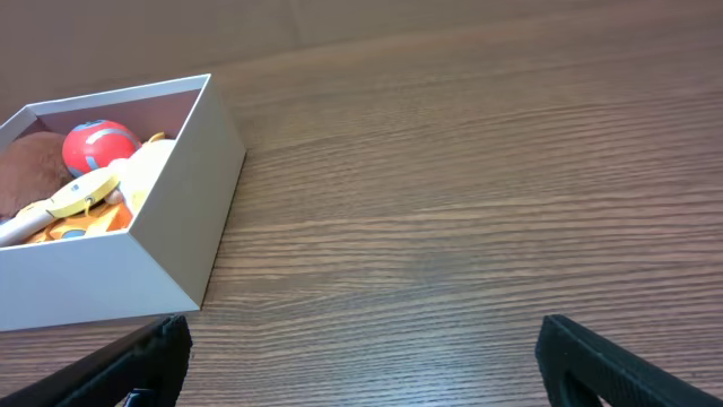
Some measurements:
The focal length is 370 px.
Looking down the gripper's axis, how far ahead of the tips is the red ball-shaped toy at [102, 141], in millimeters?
226 millimeters
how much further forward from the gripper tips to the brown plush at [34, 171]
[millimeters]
204 millimeters
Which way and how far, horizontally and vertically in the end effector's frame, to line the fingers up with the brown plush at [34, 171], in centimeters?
26.4 centimeters left, 2.8 centimeters down
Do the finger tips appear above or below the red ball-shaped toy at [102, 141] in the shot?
below
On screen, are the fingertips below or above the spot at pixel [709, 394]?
above
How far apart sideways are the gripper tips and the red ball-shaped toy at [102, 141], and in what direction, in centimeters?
21.7 centimeters left
